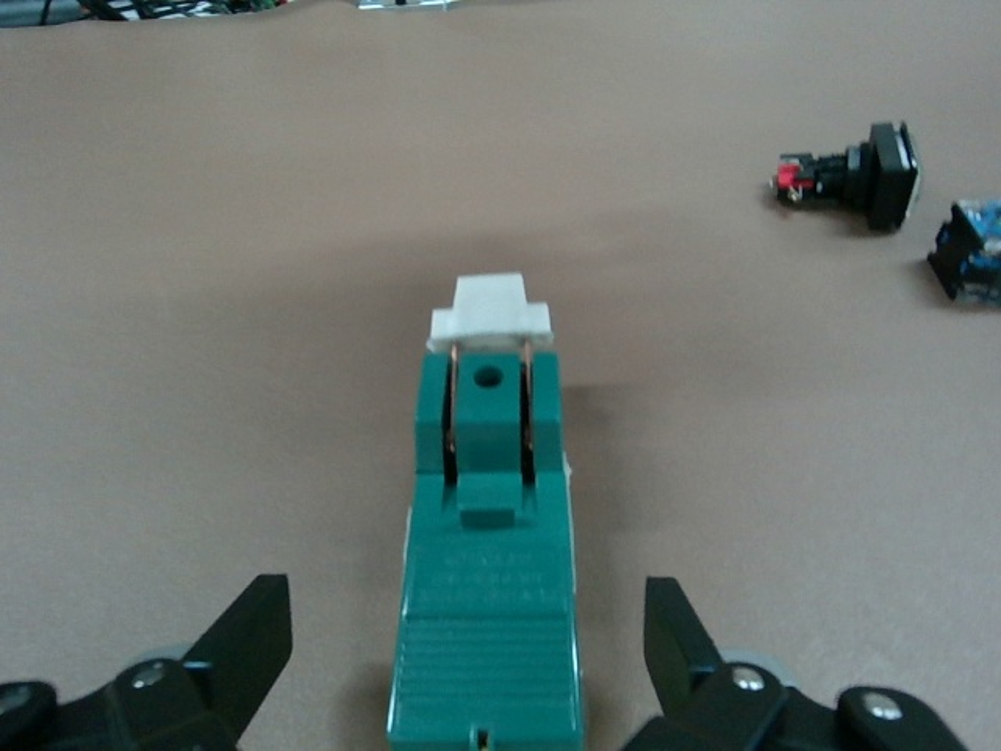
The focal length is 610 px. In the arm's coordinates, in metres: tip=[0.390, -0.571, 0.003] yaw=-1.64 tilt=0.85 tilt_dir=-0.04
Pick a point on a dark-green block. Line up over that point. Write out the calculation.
Dark-green block: pixel (487, 595)
Spot straight below the gripper: (467, 611)
Offset right in the image ≈ 0.007 m
Offset up in the image ≈ -0.005 m (measured parallel to the ground, though from here the point appears above the landing spot)
Image right, in the arm's axes = (cos(yaw), sin(yaw)) = (cos(-1.64), sin(-1.64)) = (-0.069, -0.998)
Image up, in the arm's axes = (-sin(yaw), cos(yaw)) = (0.998, -0.069)
Move = offset right · image right + offset up · image up = 0.007 · (-0.069, -0.998) + (-0.005) · (0.998, -0.069) = (-0.005, -0.007) m
Target = tip + move = (0.390, -0.571) + (-0.005, -0.007) = (0.385, -0.578) m
Length of the move = √((-0.005)² + (-0.007)²) = 0.009 m
Lined up to begin with (within 0.02 m)? 0.009 < 0.02, so yes
